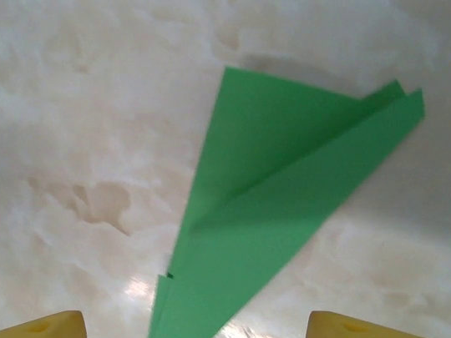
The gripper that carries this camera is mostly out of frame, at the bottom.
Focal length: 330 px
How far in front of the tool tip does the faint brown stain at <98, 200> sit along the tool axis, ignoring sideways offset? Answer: 103 millimetres
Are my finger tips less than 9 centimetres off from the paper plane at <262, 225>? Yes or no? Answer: yes
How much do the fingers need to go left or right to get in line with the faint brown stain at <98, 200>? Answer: 55 millimetres to the left
